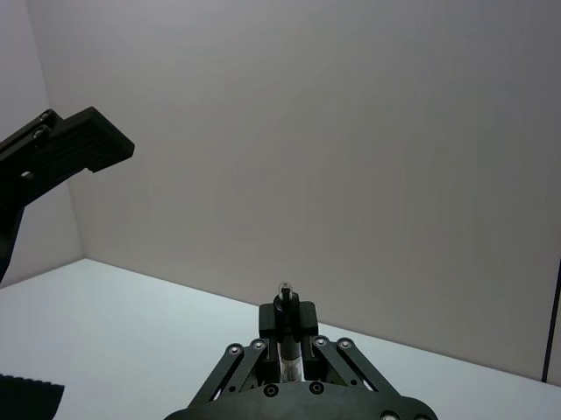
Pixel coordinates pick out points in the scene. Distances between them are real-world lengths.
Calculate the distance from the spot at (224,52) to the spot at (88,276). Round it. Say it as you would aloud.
Fifty-seven centimetres.
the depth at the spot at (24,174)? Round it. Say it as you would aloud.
Twelve centimetres.
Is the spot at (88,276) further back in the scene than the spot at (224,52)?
Yes.
